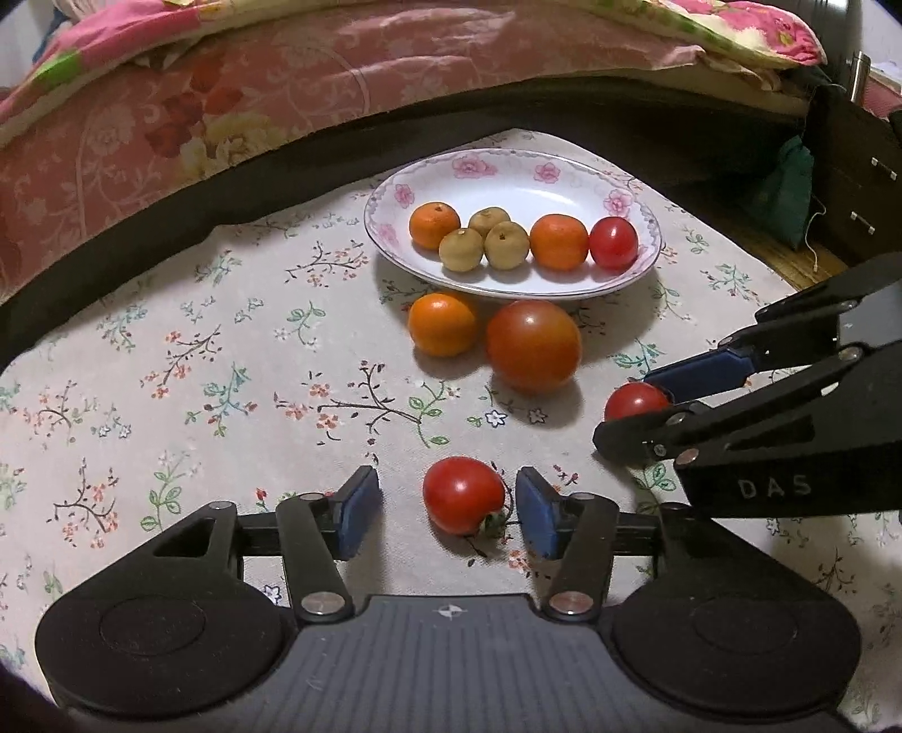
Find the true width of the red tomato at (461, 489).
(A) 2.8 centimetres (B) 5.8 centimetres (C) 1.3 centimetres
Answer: (A)
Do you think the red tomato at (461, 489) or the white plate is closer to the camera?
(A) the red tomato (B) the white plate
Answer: (A)
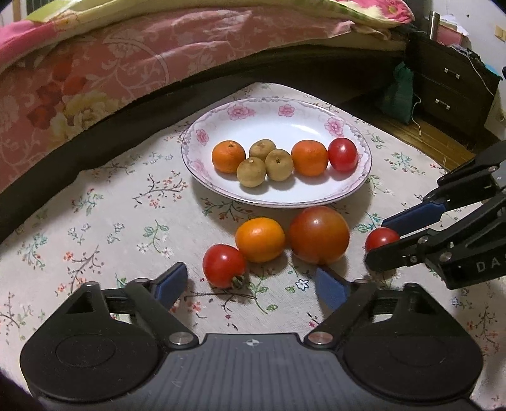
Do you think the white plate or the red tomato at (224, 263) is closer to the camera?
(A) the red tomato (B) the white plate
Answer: (A)
